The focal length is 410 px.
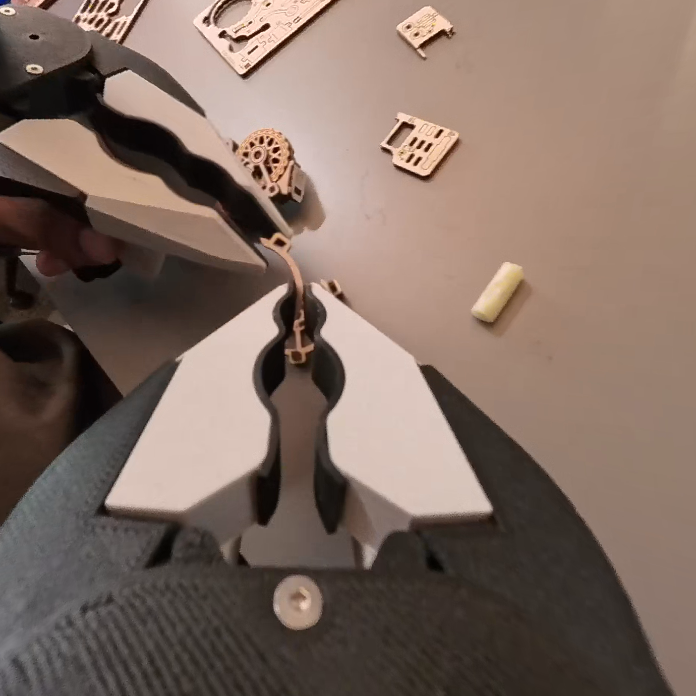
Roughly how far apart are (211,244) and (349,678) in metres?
0.128

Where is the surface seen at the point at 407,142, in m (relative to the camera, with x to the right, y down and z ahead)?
(0.030, -0.109, 0.211)

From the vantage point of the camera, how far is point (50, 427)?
0.205 metres

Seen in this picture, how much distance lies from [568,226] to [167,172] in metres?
0.174

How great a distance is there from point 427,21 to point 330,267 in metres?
0.158

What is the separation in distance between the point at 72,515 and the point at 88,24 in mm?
475

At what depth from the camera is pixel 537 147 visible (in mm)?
195

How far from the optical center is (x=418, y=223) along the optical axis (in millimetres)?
200

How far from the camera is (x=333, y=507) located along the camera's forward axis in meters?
0.079

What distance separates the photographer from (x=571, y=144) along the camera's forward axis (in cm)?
19.1

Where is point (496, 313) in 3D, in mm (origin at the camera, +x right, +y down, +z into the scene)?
(59, -15, 174)

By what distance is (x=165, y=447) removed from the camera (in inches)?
2.83

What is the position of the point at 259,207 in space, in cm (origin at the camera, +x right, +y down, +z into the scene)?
(-3.5, -5.5, 15.1)

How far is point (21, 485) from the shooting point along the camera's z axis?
0.611 feet

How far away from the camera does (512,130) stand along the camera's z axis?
20.0 centimetres

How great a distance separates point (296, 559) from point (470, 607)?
0.137 metres

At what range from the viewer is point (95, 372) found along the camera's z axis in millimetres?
241
